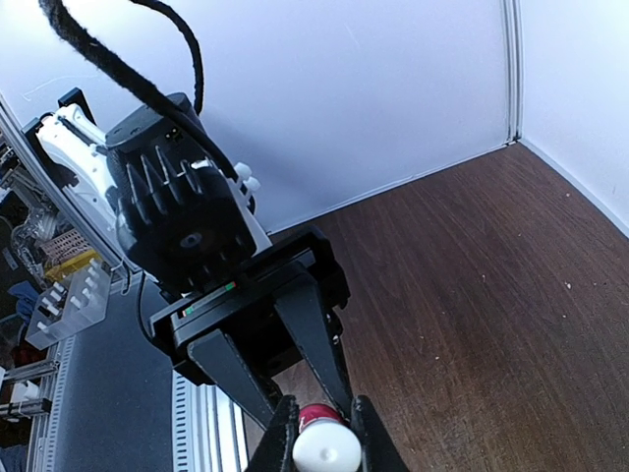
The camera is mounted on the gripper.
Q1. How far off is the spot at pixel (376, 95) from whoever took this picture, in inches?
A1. 23.6 in, roughly.

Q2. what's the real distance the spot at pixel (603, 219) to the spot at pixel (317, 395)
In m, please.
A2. I'd say 0.579 m.

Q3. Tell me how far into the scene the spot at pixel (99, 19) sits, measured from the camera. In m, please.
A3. Close to 0.389 m.

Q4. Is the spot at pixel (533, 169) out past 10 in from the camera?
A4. yes

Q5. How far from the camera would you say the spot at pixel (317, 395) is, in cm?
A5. I'd estimate 42.5 cm.

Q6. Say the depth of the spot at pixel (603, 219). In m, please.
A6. Somewhere near 0.454 m.

